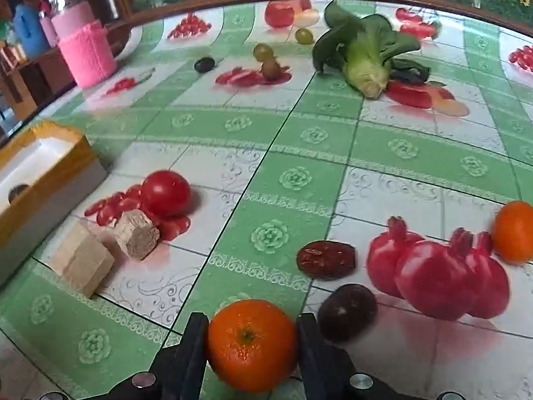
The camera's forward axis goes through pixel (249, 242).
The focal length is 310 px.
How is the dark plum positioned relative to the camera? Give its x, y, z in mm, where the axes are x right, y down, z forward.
[40, 29, 119]
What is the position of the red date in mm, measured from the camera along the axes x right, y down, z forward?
[37, 9, 143]
